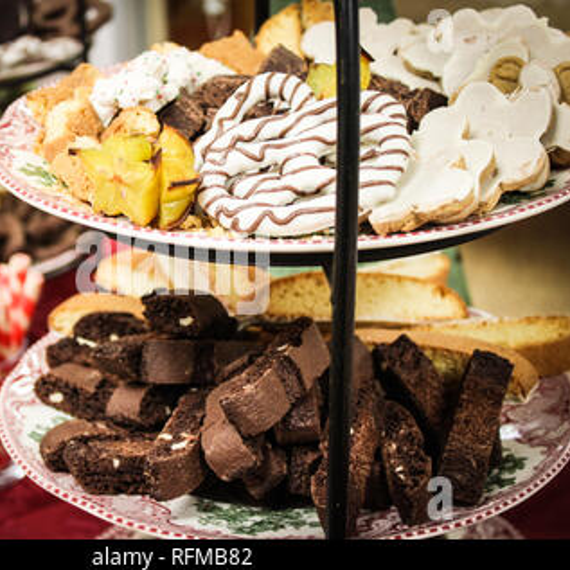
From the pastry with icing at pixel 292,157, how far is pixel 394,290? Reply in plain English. A string stretched from the pastry with icing at pixel 292,157 to pixel 394,290 would measure 203mm.
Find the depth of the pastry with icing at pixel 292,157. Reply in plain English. The distance from the camera to the pastry with icing at pixel 292,157 is 609mm.
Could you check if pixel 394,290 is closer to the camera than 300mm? No.
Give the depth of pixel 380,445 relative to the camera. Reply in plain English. Pixel 380,445 has a depth from the camera of 667mm.
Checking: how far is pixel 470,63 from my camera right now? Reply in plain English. The depth of pixel 470,63 is 679mm.
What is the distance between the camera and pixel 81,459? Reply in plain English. The range from the camera to pixel 81,459 is 673mm.
